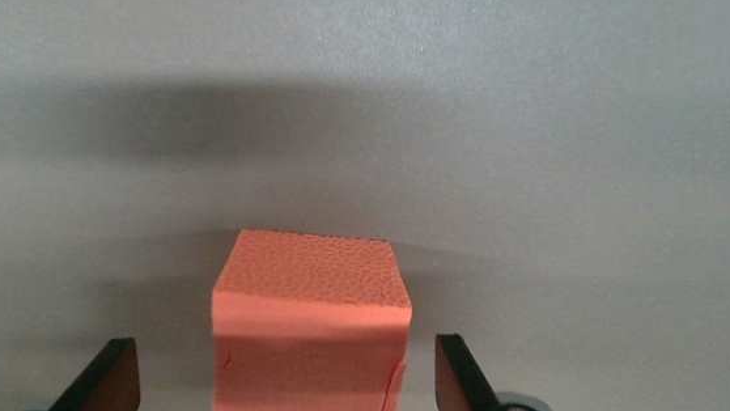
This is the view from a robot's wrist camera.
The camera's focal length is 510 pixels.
Q1. how much do we shift the wrist sideways to center the fingers on the orange block near (308, 359)
(in centimetres)
A1. right: 0.7 cm

Q2. Depth to the orange block near (308, 359), please. (in centimetres)
A2. about 15.6 cm

